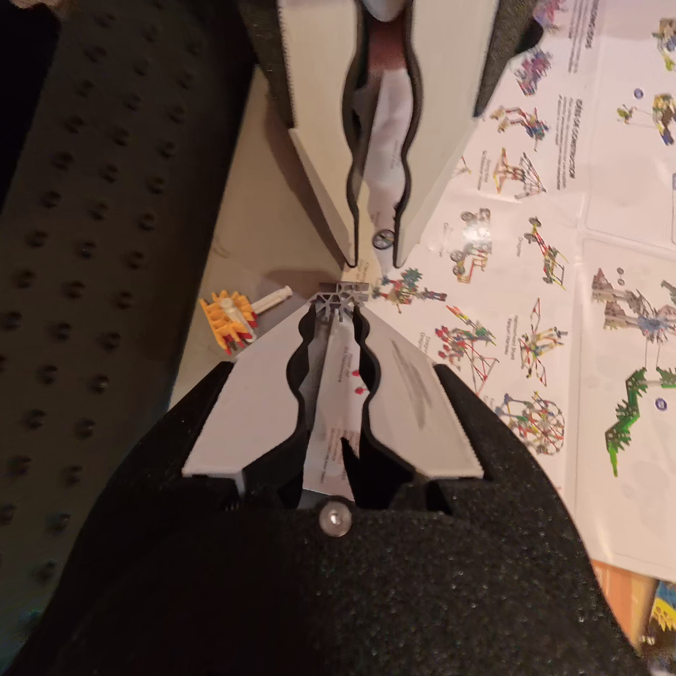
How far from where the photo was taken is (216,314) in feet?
0.512

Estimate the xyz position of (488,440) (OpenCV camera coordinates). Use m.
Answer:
(0.037, 0.025, 0.070)

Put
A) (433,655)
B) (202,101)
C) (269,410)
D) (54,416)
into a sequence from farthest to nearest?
1. (202,101)
2. (54,416)
3. (269,410)
4. (433,655)

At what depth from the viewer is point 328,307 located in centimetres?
15.7

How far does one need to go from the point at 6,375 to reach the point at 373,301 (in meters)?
0.189

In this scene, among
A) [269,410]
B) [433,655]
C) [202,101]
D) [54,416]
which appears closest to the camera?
[433,655]

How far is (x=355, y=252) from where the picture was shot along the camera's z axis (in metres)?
0.144

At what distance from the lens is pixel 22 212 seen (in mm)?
145

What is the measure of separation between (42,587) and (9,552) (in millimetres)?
22

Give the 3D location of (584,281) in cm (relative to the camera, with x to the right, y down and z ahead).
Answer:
(15.4, -3.5, 17.7)

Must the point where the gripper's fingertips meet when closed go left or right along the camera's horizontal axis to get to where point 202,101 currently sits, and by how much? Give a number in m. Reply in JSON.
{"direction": "left", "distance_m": 0.078}

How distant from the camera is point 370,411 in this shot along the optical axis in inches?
3.08

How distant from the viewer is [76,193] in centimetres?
14.9

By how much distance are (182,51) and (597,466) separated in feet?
1.076

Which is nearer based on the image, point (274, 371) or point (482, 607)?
point (482, 607)

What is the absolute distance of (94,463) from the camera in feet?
0.448

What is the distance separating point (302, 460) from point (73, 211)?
177 millimetres

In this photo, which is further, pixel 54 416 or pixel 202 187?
pixel 202 187

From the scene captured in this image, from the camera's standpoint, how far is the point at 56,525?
0.132 metres

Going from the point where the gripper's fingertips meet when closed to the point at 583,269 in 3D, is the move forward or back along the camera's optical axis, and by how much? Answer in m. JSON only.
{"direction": "forward", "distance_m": 0.026}

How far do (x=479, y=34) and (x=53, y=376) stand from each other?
22.2 cm

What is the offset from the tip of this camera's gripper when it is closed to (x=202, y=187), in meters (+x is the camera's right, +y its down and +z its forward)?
(-0.078, -0.072, 0.010)

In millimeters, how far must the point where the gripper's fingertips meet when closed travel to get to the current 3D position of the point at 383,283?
39

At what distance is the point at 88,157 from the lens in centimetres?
15.1

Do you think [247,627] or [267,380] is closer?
[247,627]

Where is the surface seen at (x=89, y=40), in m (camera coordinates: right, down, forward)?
(-0.137, -0.164, 0.156)

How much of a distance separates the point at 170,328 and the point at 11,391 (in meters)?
0.075
